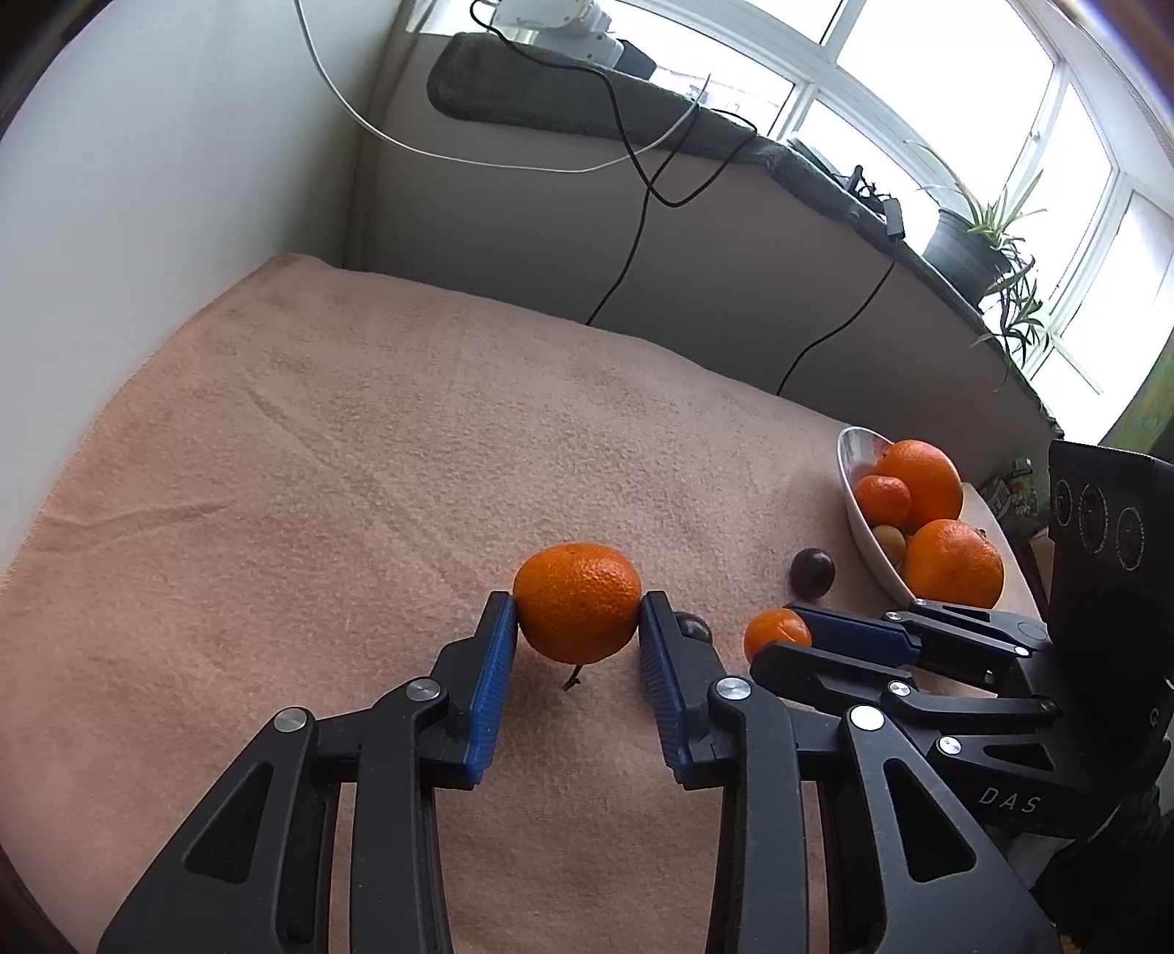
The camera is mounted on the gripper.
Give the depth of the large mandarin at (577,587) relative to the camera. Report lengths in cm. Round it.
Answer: I'd say 12 cm.
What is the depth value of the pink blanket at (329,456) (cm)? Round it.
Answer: Approximately 16 cm.
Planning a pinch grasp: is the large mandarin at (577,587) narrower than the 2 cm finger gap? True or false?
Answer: false
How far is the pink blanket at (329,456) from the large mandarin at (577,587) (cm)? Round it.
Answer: 11 cm or so.
